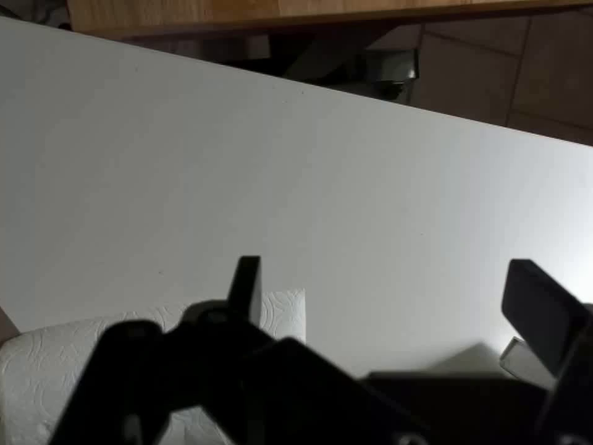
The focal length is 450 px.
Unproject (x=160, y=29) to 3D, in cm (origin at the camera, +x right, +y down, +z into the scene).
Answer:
(-13.2, -18.8, 44.3)

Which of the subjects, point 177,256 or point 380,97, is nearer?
point 177,256

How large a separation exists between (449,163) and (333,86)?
2.195ft

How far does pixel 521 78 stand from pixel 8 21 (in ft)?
4.23

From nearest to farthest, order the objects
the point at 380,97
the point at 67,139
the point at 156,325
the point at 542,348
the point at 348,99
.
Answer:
the point at 156,325 → the point at 542,348 → the point at 67,139 → the point at 348,99 → the point at 380,97

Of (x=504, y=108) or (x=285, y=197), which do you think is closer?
(x=285, y=197)

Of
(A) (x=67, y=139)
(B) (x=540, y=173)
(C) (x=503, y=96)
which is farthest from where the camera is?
(C) (x=503, y=96)

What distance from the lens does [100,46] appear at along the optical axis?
1.300ft

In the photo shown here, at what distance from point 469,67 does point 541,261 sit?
901 mm

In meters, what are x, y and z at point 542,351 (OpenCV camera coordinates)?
(0.073, 0.038, 0.135)

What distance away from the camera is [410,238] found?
48.2 centimetres

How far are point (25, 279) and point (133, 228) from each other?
4.23 inches

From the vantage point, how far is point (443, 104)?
1261 millimetres

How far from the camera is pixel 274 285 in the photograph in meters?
0.46

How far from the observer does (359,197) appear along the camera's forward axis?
1.522ft

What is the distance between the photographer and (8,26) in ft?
1.25

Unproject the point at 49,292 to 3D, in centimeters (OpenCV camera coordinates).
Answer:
(-23.0, 6.5, 42.2)

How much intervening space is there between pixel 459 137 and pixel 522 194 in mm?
101

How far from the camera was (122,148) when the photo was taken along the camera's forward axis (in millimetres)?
414

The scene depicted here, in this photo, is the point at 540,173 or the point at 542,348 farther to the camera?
the point at 540,173

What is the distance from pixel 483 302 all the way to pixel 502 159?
0.16 meters

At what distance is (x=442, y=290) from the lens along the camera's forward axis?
0.50m

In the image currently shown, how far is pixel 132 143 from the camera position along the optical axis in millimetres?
414
